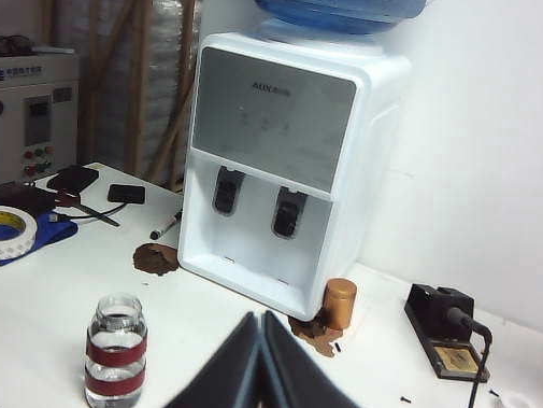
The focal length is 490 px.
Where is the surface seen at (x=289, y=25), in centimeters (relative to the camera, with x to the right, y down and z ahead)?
(2.5, -25.0, 68.4)

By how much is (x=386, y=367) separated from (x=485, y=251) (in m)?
0.296

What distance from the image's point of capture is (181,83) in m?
2.578

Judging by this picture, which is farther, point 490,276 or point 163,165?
point 163,165

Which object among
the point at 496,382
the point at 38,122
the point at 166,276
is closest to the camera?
the point at 496,382

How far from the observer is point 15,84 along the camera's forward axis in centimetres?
190.8

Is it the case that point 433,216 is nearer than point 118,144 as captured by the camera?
Yes

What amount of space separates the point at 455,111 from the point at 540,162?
0.484 feet

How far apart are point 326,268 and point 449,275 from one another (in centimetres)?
30.0

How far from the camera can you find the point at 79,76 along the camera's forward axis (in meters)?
2.370

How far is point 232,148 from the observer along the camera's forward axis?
0.692 metres

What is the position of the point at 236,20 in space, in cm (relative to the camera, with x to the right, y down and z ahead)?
(-6.5, -33.2, 88.4)

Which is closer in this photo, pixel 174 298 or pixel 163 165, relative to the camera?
pixel 174 298

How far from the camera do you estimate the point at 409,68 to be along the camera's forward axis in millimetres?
783

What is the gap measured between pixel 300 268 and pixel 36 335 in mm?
386

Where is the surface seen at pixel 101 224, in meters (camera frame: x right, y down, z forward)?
(-0.321, 0.039, 0.914)

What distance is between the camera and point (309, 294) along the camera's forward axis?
0.742m

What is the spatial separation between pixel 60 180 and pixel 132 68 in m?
1.394

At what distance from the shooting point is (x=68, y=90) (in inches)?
85.44

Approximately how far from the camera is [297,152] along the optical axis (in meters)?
0.652

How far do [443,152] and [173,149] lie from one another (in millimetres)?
2067

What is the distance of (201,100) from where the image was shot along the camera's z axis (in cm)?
68.9

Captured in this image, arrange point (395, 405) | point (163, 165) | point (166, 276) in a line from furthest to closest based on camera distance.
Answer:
point (163, 165), point (166, 276), point (395, 405)
